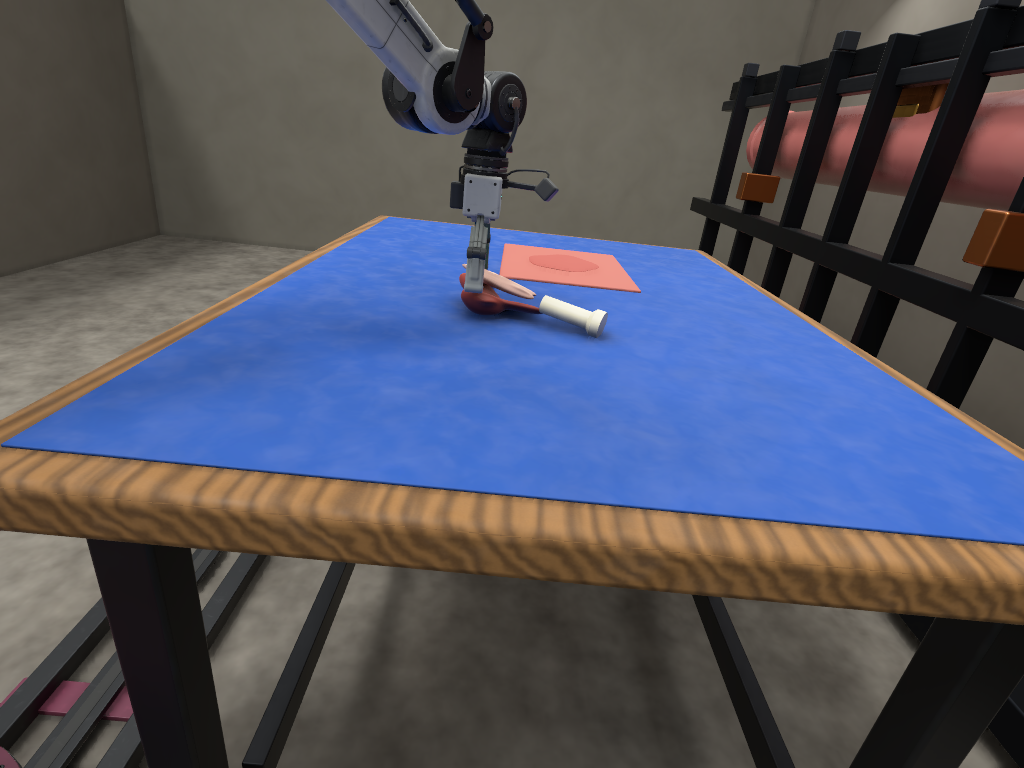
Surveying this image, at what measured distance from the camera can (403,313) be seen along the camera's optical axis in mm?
796

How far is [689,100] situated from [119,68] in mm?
4032

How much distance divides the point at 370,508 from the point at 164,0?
16.156ft

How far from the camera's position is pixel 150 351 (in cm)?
59.4

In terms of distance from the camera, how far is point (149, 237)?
4.297 metres

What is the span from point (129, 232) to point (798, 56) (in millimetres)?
5018

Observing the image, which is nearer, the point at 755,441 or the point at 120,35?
the point at 755,441

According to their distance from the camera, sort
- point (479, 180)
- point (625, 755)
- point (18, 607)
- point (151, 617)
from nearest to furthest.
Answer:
point (151, 617)
point (479, 180)
point (625, 755)
point (18, 607)

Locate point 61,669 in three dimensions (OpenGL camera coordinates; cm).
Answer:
(-83.0, -52.6, -100.5)

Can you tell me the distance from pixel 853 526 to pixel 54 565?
160.4 cm

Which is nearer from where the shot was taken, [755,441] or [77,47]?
[755,441]

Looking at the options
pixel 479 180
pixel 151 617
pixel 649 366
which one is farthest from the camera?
pixel 479 180

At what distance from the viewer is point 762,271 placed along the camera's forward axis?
408.4 cm

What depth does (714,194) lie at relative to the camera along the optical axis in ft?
9.872

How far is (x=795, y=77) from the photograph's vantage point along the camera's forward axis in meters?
2.356

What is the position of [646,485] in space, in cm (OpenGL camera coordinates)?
(11.1, -8.4, -45.1)

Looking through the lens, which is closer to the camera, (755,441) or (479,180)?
(755,441)

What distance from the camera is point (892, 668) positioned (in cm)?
125.1

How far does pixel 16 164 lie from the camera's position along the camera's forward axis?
3096mm

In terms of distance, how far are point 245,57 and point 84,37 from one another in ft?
3.055

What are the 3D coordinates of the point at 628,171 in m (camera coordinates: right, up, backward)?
(0.892, 1.626, -4.175)

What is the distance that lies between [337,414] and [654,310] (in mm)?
633

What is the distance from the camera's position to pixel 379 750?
970mm
